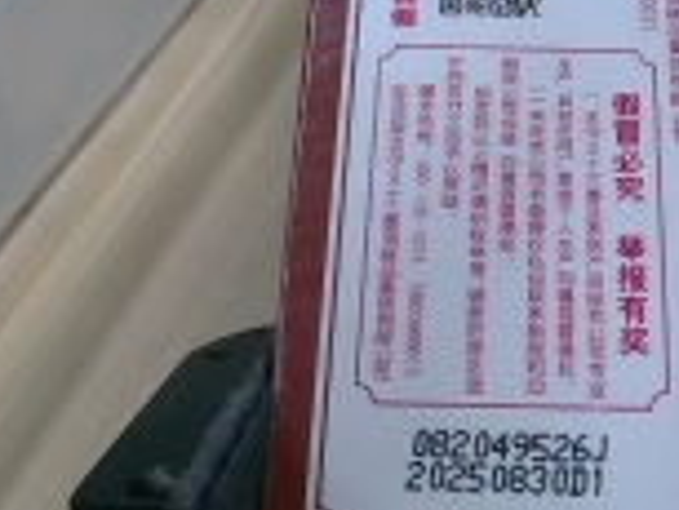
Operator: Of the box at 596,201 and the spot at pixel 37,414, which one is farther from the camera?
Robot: the spot at pixel 37,414
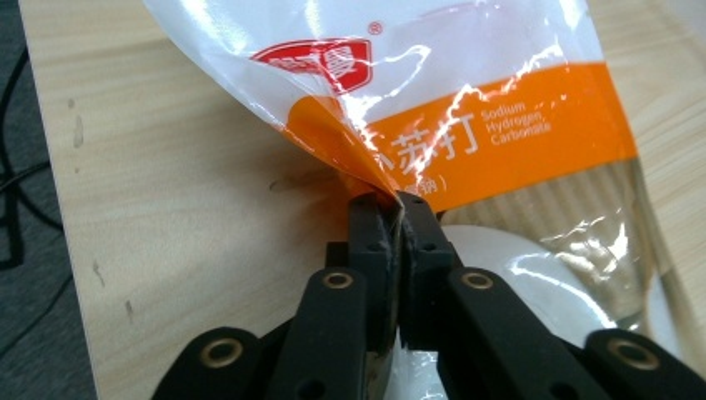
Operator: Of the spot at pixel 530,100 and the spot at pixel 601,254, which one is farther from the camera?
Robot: the spot at pixel 601,254
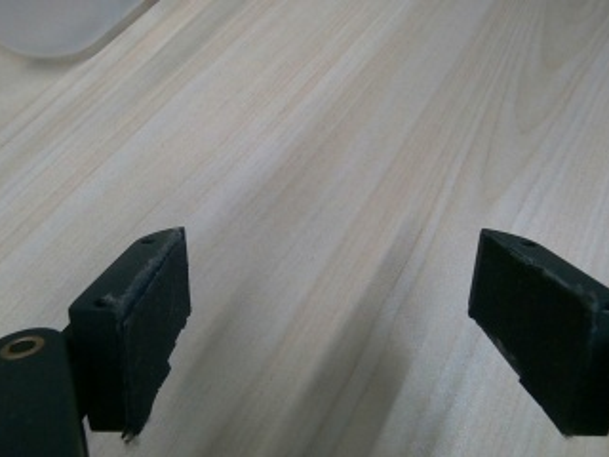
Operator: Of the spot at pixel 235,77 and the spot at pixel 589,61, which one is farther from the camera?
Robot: the spot at pixel 589,61
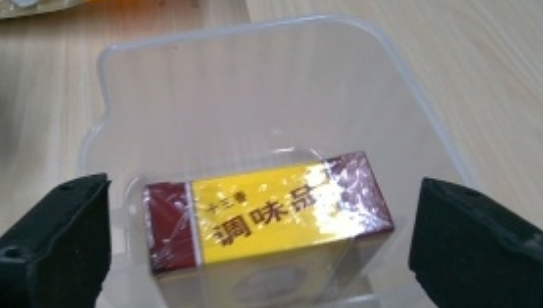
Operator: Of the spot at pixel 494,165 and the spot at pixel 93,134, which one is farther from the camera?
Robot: the spot at pixel 494,165
